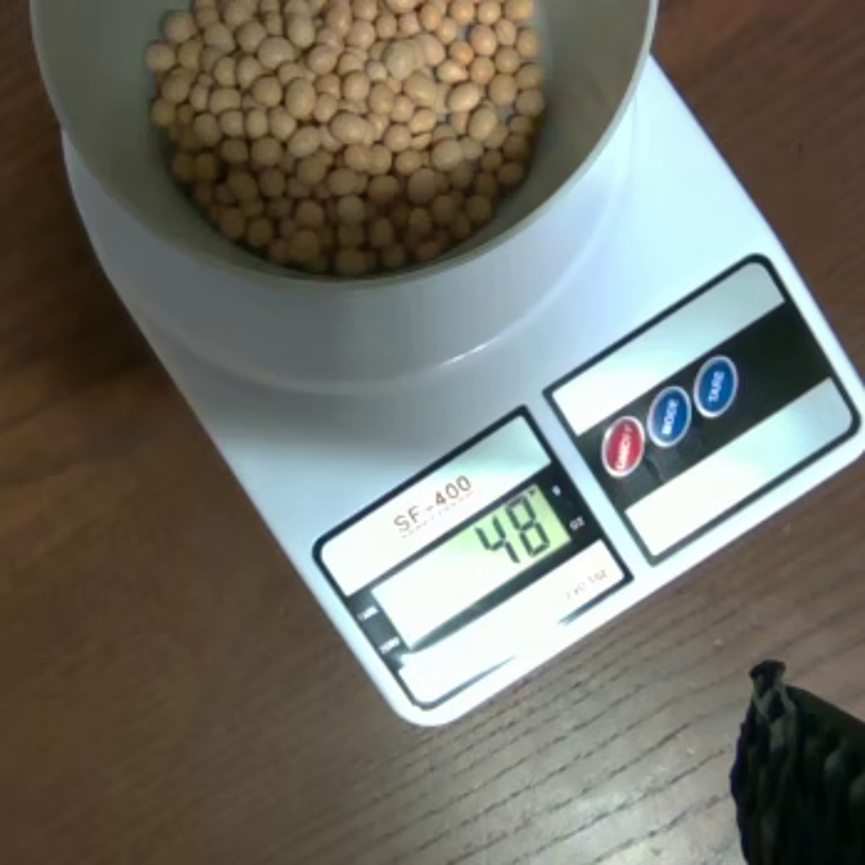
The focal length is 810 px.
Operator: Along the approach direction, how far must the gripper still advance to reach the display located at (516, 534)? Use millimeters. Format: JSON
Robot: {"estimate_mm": 110}
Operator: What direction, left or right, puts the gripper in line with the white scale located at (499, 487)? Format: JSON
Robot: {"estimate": "right"}
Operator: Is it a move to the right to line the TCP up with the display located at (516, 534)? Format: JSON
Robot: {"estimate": true}
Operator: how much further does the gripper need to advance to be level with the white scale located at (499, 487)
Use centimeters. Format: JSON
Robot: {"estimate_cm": 11.4}
